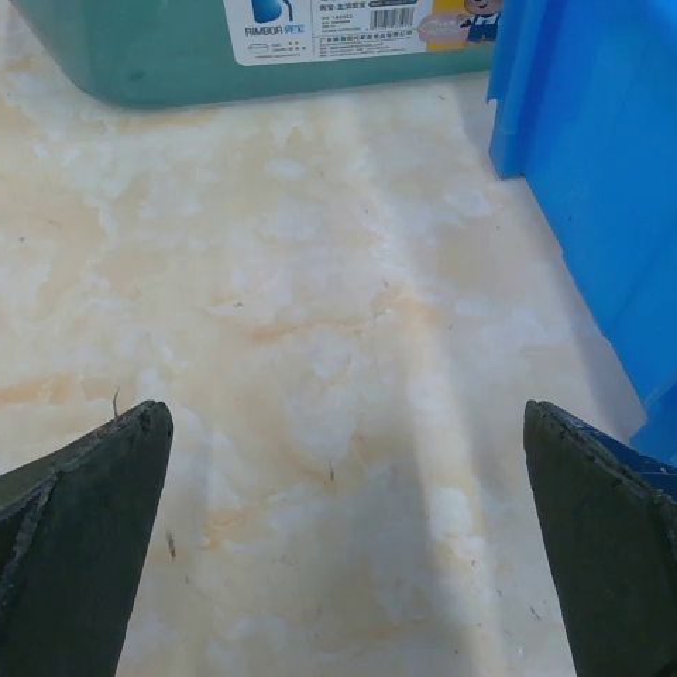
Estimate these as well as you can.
Does reaching the teal tub at <160, 57> mean moving the hand left or right? Left.
